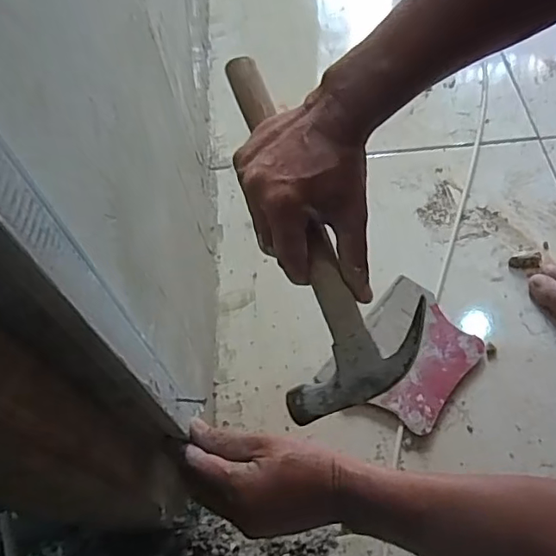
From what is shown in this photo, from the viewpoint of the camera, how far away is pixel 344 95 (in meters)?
0.39

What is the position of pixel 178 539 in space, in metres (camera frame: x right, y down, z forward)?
(-0.093, 0.252, 0.542)

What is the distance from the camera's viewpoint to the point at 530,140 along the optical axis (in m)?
0.78

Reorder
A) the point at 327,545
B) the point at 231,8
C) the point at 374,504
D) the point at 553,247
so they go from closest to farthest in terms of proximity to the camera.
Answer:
the point at 374,504
the point at 327,545
the point at 553,247
the point at 231,8

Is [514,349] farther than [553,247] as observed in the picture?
No

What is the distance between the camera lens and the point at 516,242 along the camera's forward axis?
695 millimetres

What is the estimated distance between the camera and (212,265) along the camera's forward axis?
718 millimetres

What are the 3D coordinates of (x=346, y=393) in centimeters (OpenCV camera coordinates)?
(5.2, 8.3, 39.3)

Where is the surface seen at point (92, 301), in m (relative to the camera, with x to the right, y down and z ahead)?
(-0.089, 0.011, 0.278)

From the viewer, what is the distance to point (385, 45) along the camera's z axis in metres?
0.38

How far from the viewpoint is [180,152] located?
26.22 inches

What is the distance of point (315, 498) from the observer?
421 millimetres

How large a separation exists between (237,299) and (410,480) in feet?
1.14

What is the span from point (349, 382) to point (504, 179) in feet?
1.62

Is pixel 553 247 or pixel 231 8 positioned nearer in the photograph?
pixel 553 247

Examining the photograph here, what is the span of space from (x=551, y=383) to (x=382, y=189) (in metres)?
0.33

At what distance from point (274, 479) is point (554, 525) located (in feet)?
0.65

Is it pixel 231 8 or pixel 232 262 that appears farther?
pixel 231 8

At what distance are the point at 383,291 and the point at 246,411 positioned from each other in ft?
0.73

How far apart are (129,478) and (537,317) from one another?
1.600 feet

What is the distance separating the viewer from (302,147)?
0.39 metres

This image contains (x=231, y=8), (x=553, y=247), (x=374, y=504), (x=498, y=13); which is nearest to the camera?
(x=498, y=13)

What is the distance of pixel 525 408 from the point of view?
0.59 metres
